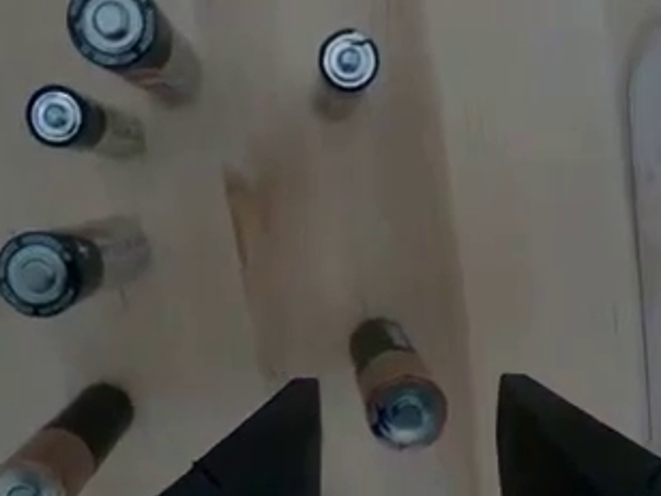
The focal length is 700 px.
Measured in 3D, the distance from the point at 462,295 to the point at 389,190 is 30 mm.
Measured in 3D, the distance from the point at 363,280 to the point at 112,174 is 62 mm.
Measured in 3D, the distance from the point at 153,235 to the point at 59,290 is 50 mm.
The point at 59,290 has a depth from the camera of 111 mm.
